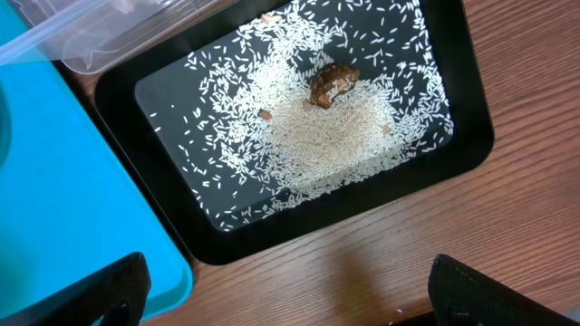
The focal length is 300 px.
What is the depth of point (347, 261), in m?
0.313
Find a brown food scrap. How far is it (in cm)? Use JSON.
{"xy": [339, 73], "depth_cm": 23.0}
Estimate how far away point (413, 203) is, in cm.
29.0
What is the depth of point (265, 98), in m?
0.256
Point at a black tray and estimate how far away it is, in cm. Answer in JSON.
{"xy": [218, 247], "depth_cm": 28.8}
